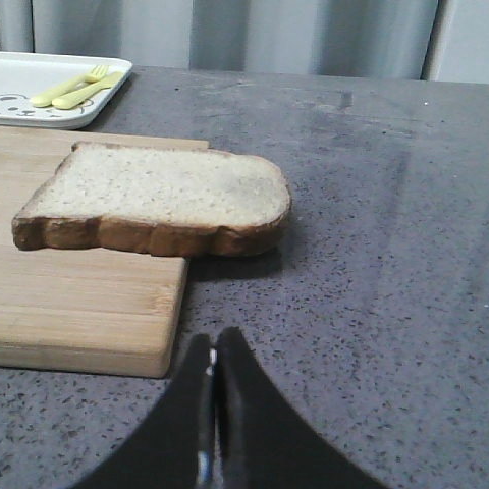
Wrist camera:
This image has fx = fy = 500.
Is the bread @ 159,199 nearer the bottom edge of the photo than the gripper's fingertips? No
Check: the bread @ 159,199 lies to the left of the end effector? Yes
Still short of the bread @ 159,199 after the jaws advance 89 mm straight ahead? Yes
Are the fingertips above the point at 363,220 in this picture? No
